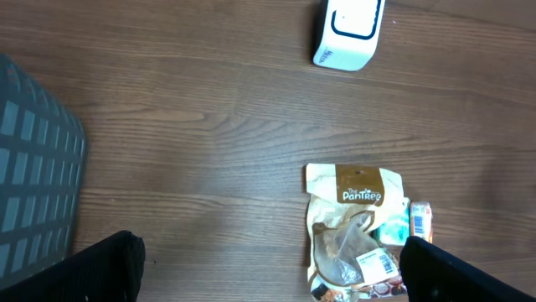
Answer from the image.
1. Find the gripper-frame vertical offset from the pointing axis to the barcode label at (x=383, y=258).
22.6 cm down
2. How far would my fingertips travel in a straight line to get to the grey basket at (x=43, y=139)?
26.9 cm
3. So how far away from us is the barcode label at (x=383, y=258) in this picture?
37.6 cm
4. Is the barcode label at (x=383, y=258) left or right of the gripper, and by how much?
16.0 cm right
